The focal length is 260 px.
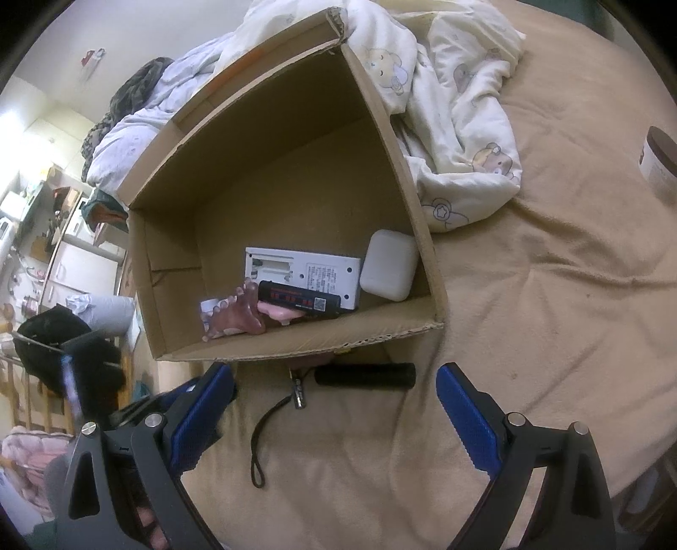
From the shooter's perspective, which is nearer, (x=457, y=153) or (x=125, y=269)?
(x=457, y=153)

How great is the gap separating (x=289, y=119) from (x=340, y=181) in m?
0.075

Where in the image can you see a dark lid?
(664, 146)

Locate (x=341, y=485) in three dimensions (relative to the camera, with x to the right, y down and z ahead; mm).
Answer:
(4, 167, 181)

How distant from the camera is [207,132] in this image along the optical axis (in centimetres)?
16.2

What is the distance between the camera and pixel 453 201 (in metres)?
0.176

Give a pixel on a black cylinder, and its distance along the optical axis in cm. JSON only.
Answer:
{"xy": [368, 375], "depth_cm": 20.2}

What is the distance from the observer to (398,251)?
0.197 m

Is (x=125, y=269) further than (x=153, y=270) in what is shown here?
Yes

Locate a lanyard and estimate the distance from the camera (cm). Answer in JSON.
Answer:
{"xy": [255, 434], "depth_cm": 23.1}

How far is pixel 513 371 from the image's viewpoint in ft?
0.503

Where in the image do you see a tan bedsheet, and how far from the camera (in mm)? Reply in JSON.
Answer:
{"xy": [550, 296], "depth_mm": 152}

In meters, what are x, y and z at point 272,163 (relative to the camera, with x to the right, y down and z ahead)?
(-0.069, -0.139, 0.248)

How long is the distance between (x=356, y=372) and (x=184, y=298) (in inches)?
8.77

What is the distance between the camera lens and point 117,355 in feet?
3.665

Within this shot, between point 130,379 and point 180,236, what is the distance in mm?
1342

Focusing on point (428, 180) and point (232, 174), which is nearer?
point (428, 180)

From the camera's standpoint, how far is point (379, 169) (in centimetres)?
20.7

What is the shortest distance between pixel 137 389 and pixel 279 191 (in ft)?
4.836

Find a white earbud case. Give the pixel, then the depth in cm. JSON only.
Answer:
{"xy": [389, 264], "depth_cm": 20.0}

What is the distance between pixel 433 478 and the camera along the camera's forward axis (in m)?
0.152

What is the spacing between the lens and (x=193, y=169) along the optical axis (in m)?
0.207
